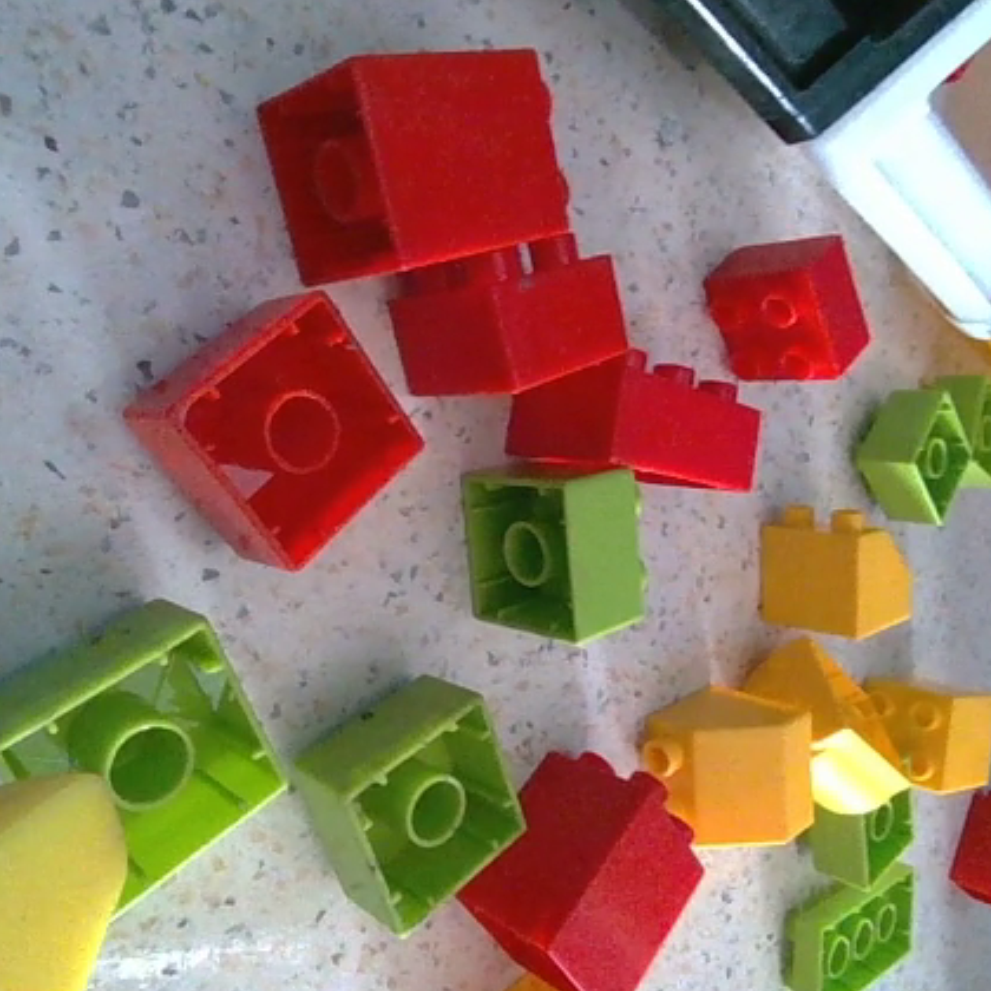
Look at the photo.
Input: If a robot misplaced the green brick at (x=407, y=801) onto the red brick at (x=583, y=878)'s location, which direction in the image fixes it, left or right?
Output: left
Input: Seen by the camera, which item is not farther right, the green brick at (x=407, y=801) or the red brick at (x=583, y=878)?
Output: the green brick
